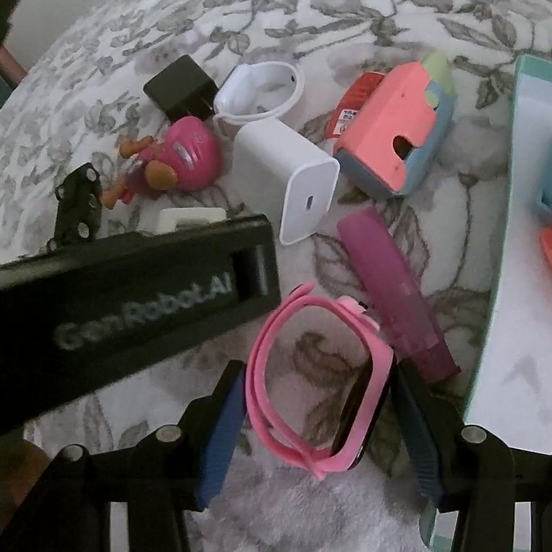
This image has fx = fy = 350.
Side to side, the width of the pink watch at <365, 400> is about 4.7 centimetres.
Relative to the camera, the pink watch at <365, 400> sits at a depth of 10.4 centimetres.
